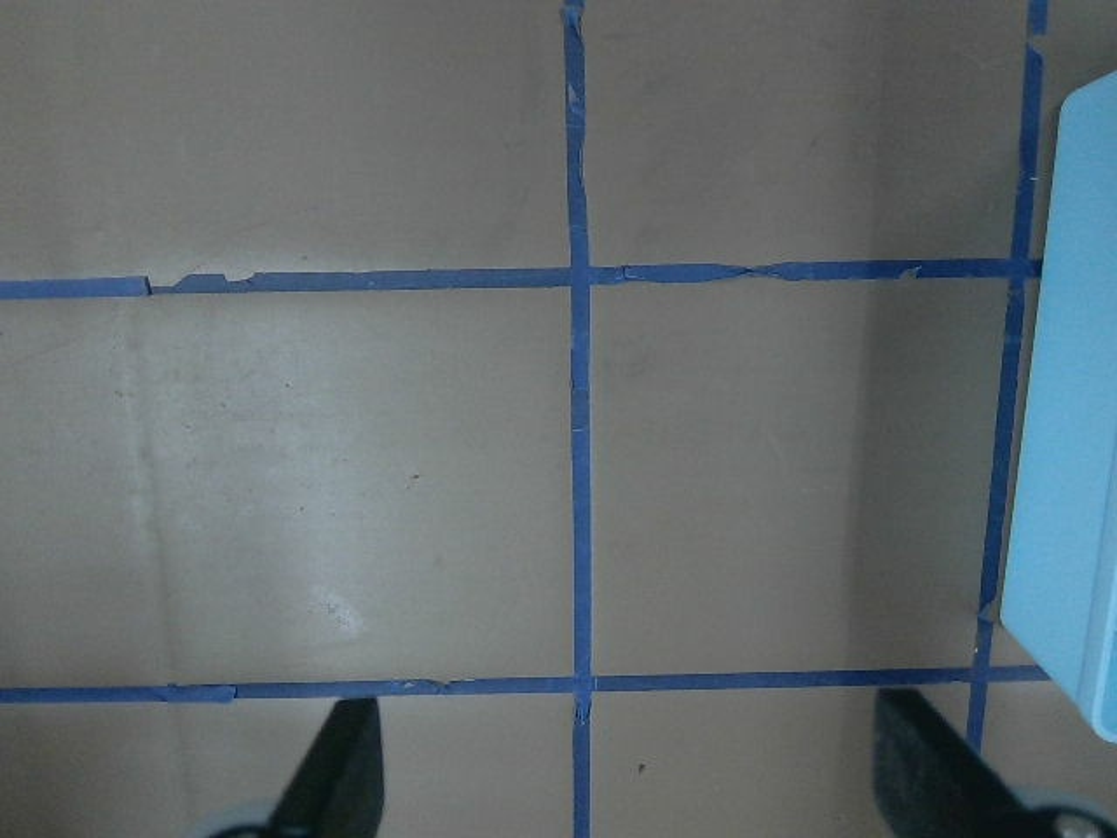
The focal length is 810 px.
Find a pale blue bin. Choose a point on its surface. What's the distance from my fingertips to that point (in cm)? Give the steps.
Where the fingertips would meet: at (621, 711), depth: about 16.0 cm
Pale blue bin: at (1060, 603), depth: about 41.5 cm
Forward = object depth - fingertip depth = 41.5 - 16.0 = 25.5 cm
Right of the fingertips: about 24.4 cm
Down from the fingertips: about 3.7 cm
Distance = sqrt(forward^2 + right^2 + down^2) = sqrt(25.5^2 + 24.4^2 + 3.7^2) = 35.5 cm
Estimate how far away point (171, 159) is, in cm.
42.1
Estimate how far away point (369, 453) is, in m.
0.454
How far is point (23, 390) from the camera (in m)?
0.445
